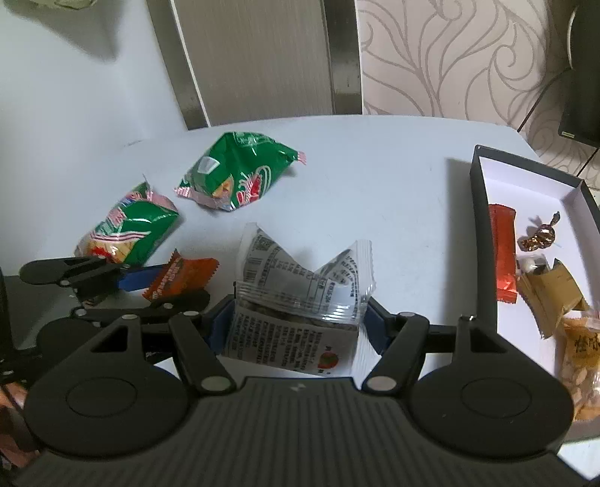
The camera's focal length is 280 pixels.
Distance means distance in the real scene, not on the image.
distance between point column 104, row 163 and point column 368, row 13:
606 mm.
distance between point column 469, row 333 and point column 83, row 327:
183 mm.
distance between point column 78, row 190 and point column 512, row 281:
664 mm.
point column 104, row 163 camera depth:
478 mm.
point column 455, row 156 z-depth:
320 mm.
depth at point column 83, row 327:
117 mm.
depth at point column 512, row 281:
177 mm.
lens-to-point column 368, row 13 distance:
379 mm.
